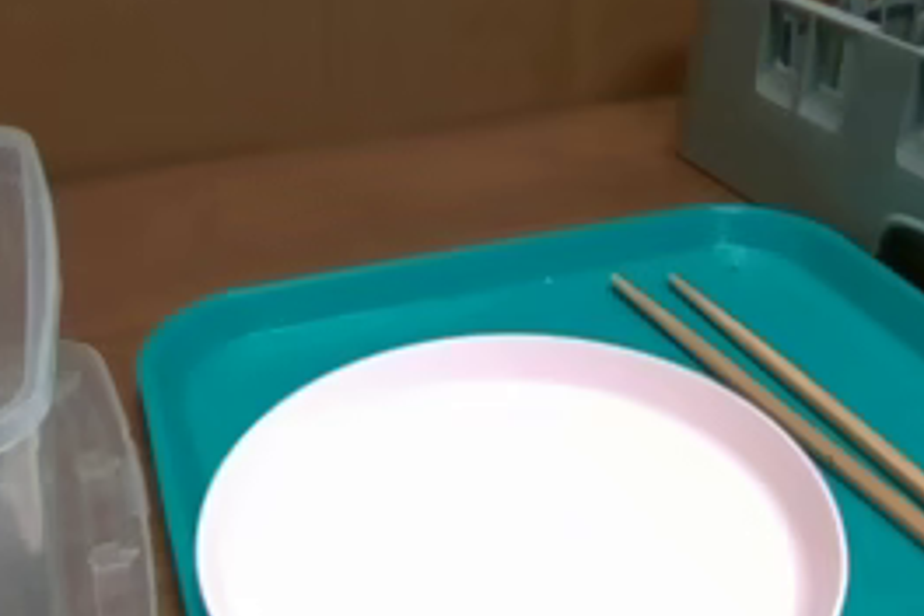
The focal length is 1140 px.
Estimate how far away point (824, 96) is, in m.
0.513
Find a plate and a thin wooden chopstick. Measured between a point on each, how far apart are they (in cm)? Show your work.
Plate: at (526, 540), depth ≈ 34.9 cm
Thin wooden chopstick: at (922, 484), depth ≈ 36.7 cm
Offset in the image plane ≈ 13.0 cm
Depth offset = 36.7 - 34.9 = 1.8 cm
Total distance = sqrt(offset in the image plane^2 + depth offset^2) = sqrt(13.0^2 + 1.8^2) = 13.1 cm
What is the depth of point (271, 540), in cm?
33.8
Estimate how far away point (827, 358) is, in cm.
43.9
